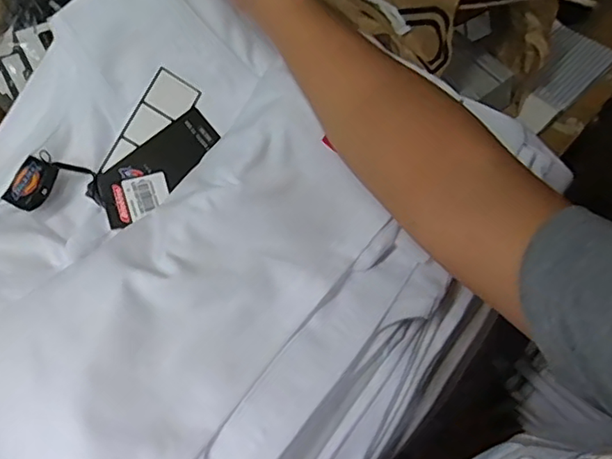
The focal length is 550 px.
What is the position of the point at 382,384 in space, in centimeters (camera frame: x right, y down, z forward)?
(5.4, 11.1, 39.5)

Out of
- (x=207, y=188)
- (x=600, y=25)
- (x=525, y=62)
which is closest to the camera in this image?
(x=207, y=188)

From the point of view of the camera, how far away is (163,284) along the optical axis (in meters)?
0.347

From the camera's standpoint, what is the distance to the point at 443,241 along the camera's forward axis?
1.103 ft

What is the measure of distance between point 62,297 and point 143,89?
188mm

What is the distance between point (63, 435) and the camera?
29.0 cm

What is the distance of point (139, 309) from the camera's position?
33.5cm

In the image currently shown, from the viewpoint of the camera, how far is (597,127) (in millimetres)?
1239

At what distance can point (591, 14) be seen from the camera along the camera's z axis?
2.873 ft

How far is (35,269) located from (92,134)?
4.69 inches

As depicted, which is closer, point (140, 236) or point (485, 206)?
point (485, 206)

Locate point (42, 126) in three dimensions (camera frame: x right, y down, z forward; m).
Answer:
(-0.207, -0.080, 0.421)

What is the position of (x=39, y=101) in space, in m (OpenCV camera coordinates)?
(-0.211, -0.101, 0.424)

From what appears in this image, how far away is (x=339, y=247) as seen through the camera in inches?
15.96

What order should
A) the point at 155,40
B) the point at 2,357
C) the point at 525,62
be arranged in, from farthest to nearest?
1. the point at 525,62
2. the point at 155,40
3. the point at 2,357

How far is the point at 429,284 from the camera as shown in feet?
1.340

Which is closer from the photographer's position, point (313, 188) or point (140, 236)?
point (140, 236)

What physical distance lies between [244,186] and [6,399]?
20.2 cm

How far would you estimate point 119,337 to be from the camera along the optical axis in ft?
1.061

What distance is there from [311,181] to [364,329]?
4.55 inches

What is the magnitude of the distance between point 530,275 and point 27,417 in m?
0.277

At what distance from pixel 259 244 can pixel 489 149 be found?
0.530 ft

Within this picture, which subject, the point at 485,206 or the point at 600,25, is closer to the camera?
the point at 485,206
